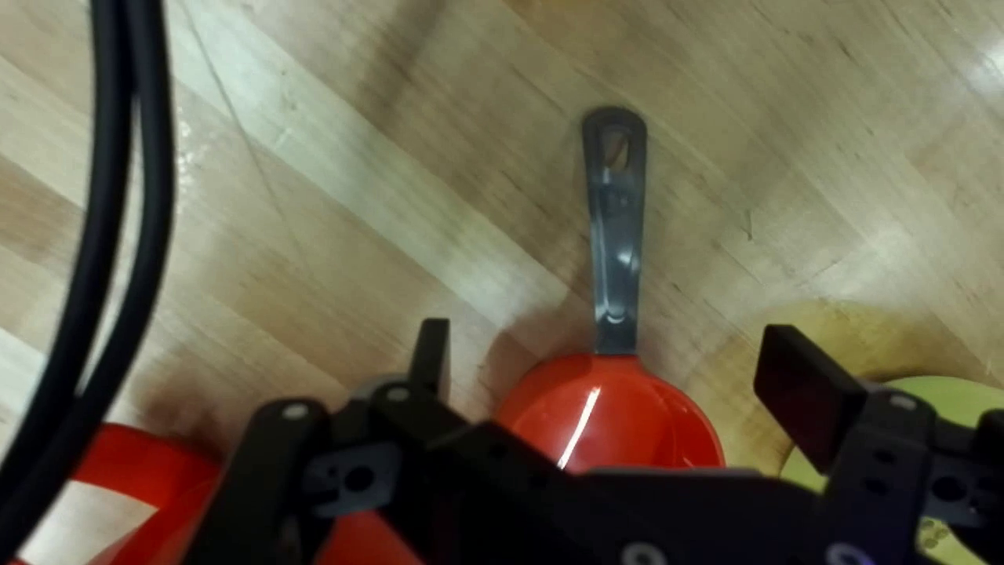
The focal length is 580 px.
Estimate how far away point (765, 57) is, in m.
0.179
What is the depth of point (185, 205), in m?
0.180
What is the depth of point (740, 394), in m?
0.217
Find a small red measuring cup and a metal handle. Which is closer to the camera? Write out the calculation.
Small red measuring cup: pixel (605, 417), depth ≈ 20.6 cm
Metal handle: pixel (612, 126), depth ≈ 17.8 cm
Depths: 17.8 < 20.6
Closer to the camera: metal handle
